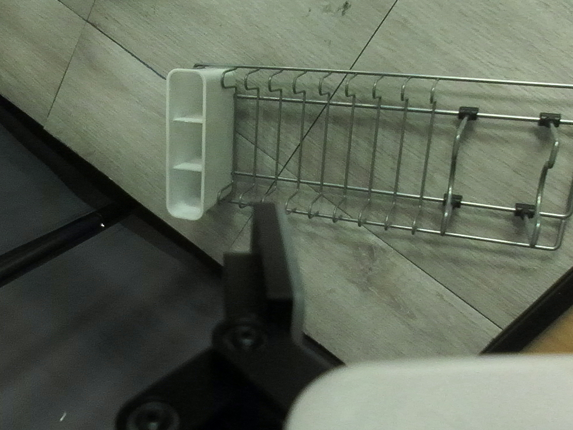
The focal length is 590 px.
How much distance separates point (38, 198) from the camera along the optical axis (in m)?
0.769

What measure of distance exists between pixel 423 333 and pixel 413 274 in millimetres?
73

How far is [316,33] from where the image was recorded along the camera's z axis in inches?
25.05

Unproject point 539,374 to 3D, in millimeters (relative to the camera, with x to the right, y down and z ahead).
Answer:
(33, 21, 83)

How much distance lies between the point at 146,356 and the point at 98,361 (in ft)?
0.179

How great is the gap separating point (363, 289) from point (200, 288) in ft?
0.712

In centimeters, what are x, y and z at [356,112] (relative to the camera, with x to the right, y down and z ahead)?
(7.3, -10.9, 64.6)

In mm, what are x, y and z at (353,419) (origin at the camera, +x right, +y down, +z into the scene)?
(8, 26, 76)

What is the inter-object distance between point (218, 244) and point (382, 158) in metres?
0.232

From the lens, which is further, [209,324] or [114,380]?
[209,324]

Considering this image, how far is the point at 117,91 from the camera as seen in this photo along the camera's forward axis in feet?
2.386

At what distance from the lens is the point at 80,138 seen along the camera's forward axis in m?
0.765

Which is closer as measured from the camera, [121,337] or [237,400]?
[237,400]

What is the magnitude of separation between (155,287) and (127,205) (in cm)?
13.6

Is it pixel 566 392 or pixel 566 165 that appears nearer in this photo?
pixel 566 392

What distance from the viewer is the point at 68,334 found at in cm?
60.6

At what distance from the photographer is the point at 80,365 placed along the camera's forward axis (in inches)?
22.97

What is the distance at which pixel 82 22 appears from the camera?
28.21 inches

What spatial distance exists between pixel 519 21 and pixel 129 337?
1.654 feet

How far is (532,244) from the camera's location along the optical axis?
62.7 cm

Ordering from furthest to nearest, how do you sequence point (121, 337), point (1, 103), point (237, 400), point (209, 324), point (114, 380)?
point (1, 103), point (209, 324), point (121, 337), point (114, 380), point (237, 400)

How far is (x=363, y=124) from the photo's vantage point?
64.8cm

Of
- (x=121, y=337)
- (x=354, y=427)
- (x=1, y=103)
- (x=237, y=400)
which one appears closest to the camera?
(x=354, y=427)
